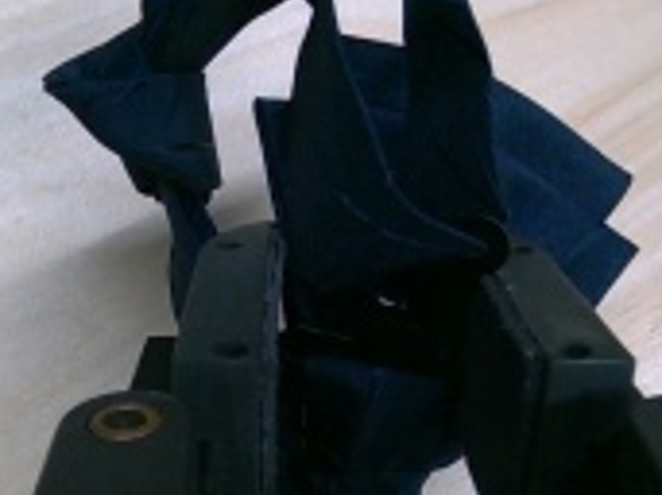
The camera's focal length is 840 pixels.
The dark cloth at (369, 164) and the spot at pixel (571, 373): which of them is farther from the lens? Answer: That's the dark cloth at (369, 164).
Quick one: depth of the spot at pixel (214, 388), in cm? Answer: I'd estimate 8.0 centimeters.
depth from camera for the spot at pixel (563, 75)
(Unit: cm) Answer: It's about 18.3 centimeters away.
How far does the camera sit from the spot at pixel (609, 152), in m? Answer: 0.181 meters, roughly.
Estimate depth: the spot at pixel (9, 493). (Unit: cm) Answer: Approximately 13.6 centimeters.
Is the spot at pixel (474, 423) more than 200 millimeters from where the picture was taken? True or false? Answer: false
